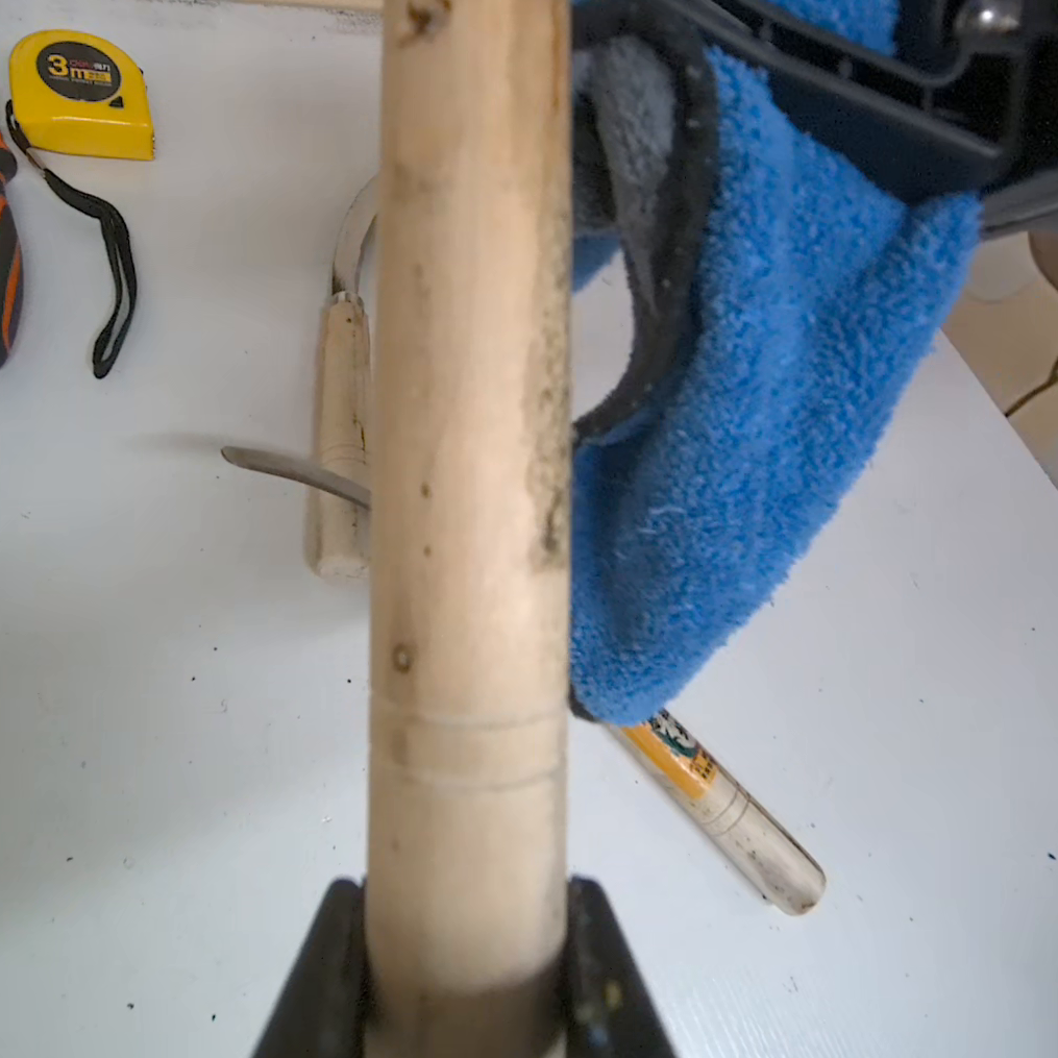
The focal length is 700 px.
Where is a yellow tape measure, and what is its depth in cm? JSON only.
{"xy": [75, 82], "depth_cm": 32.0}
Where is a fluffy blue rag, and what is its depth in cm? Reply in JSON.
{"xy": [833, 273], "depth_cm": 11.3}
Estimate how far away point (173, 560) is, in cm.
27.0
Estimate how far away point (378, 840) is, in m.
0.071
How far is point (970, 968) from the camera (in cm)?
31.3
